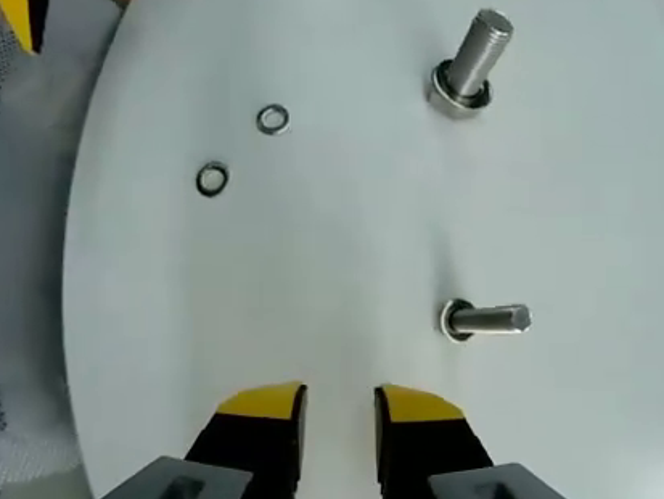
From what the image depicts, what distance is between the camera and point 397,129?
0.170m

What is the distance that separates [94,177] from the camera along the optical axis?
15.9 centimetres

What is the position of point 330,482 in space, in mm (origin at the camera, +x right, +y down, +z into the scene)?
(0, 110, 134)

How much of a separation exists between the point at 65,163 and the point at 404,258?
0.707ft

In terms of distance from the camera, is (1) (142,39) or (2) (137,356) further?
(1) (142,39)

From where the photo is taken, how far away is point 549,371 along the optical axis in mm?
148

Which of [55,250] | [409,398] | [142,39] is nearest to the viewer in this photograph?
[409,398]

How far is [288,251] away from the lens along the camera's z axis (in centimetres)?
15.5

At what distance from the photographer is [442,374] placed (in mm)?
146

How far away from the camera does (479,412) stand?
0.468ft

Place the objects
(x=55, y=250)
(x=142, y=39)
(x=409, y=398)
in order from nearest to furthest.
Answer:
(x=409, y=398) < (x=55, y=250) < (x=142, y=39)

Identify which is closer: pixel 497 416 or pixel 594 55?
pixel 497 416

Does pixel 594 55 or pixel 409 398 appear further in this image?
pixel 594 55

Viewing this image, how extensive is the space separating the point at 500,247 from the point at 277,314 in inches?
4.53

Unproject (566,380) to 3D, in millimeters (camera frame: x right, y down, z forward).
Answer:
(130, 74, 147)

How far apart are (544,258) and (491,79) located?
116 millimetres

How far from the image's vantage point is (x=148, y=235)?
0.505ft

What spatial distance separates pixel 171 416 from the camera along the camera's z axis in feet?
0.450

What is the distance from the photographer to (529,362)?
148 millimetres

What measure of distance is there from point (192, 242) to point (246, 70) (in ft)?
0.343

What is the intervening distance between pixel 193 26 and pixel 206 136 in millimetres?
97

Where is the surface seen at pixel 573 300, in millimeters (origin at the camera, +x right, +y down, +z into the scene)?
(135, 30, 156)

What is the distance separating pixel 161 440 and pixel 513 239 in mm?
206
